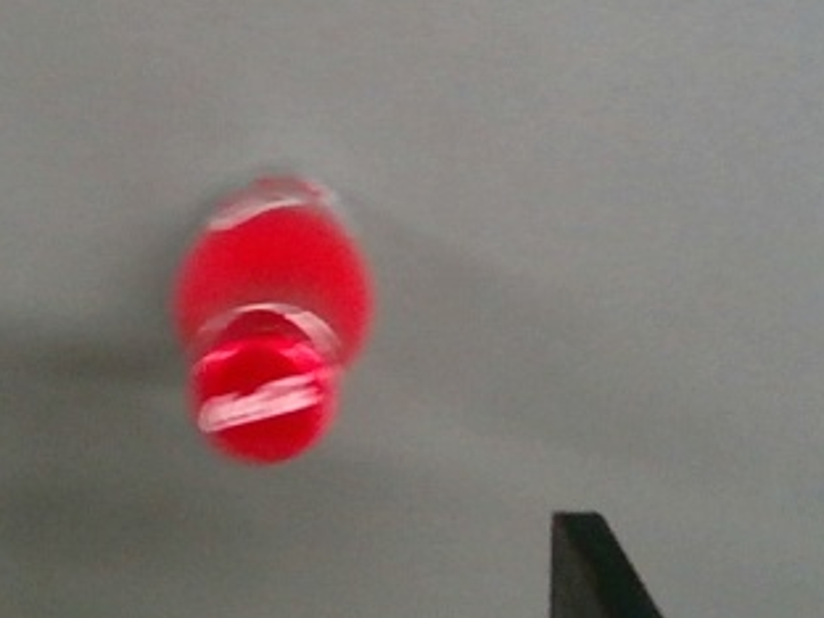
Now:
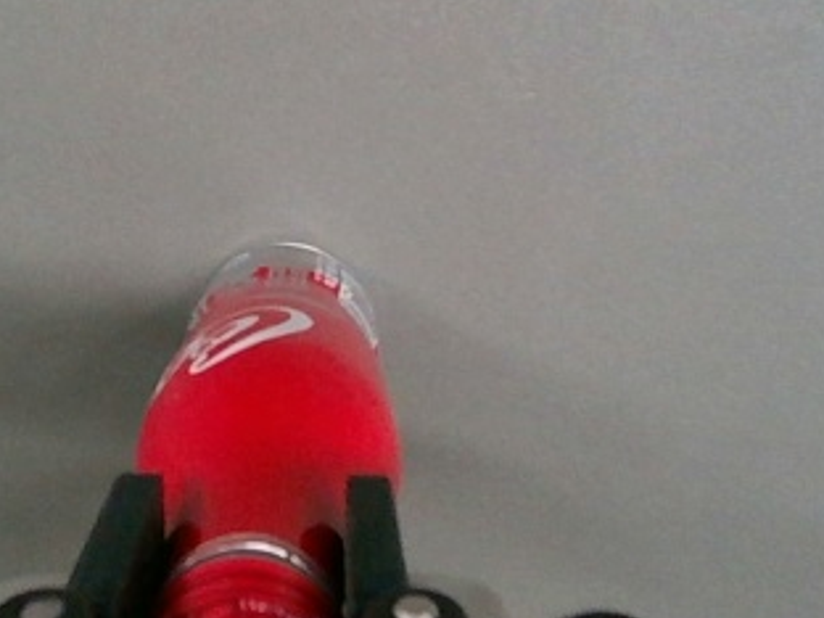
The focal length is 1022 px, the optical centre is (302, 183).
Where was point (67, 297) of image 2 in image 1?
[102, 213]
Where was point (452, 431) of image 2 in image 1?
[419, 318]
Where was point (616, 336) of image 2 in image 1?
[549, 236]
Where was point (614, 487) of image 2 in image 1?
[552, 361]
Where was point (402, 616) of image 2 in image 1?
on the gripper
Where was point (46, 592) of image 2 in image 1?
on the gripper
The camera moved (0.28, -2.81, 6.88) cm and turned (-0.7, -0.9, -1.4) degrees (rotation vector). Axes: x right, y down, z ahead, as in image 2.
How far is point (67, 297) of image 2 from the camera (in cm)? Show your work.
Same point in image 1: (102, 213)
Lens distortion: small
With the camera's turn undone = (102, 213) rotated by (0.7, 0.9, 1.4) degrees = (118, 196)
Shift in y = 196 - 297 = -101 px
Pixels from centre = 196 - 183 = 13 px
Depth = (focal length × move down - pixels from centre × move ahead) / shift = (1022 × (-2.81) - 13 × 6.88) / (-101) = (-2871.82 - 89.44) / (-101) = -2961.26 / (-101) = 29.3 cm
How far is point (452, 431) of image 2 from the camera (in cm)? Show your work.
Same point in image 1: (419, 318)
Lens distortion: small
With the camera's turn undone = (419, 318) rotated by (0.7, 0.9, 1.4) degrees = (432, 309)
Shift in y = 309 - 431 = -122 px
Pixels from centre = 309 - 183 = 126 px
Depth = (focal length × move down - pixels from centre × move ahead) / shift = (1022 × (-2.81) - 126 × 6.88) / (-122) = (-2871.82 - 866.88) / (-122) = -3738.7 / (-122) = 30.6 cm
